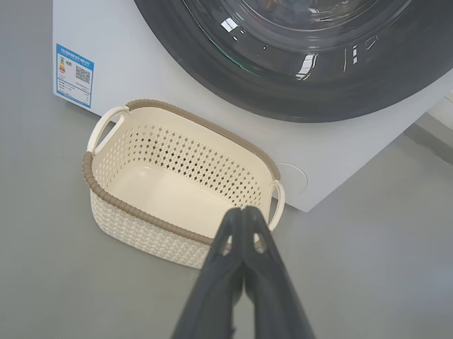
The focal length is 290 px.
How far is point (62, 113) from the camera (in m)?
0.52
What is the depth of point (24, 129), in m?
0.47
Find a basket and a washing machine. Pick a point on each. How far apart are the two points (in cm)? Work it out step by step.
Basket: at (172, 171), depth ≈ 54.9 cm
Washing machine: at (308, 49), depth ≈ 40.5 cm
Offset across the image ≈ 28.6 cm
Depth offset = 54.9 − 40.5 = 14.4 cm
Distance = √(offset across the image² + depth offset²) = √(28.6² + 14.4²) = 32.0 cm
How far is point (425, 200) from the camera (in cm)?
100.7
